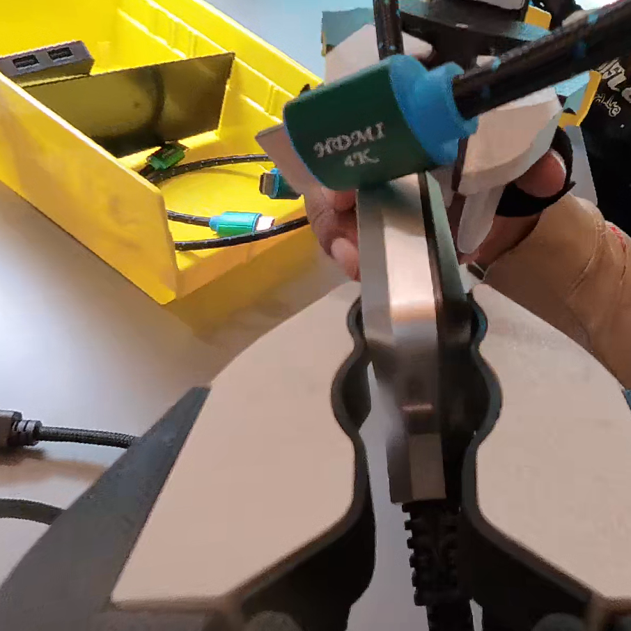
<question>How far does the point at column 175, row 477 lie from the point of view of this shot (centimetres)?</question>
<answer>8.2 cm</answer>
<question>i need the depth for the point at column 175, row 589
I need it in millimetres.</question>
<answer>67 mm</answer>
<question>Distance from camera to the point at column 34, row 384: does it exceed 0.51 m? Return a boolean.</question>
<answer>false</answer>
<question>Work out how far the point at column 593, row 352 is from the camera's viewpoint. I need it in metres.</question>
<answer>0.383 m</answer>
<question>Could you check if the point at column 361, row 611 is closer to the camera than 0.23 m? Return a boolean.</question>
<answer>false</answer>
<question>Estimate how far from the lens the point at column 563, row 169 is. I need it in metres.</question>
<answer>0.220 m</answer>
